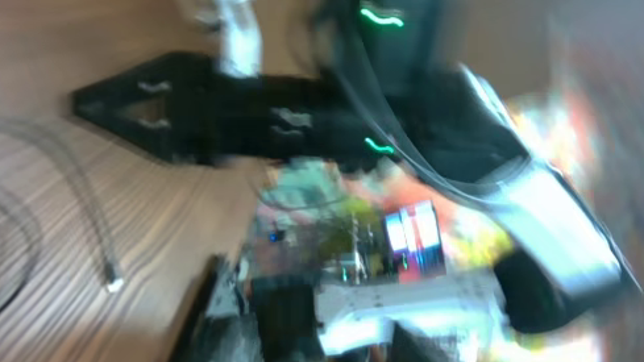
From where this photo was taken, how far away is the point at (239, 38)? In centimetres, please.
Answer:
27.3 centimetres
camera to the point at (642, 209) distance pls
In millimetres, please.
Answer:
2073 millimetres
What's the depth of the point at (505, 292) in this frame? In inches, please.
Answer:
17.0 inches
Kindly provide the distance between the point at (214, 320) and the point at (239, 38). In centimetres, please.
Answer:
35.3 centimetres
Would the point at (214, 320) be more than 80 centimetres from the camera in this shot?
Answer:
No
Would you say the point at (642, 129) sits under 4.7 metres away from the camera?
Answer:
Yes
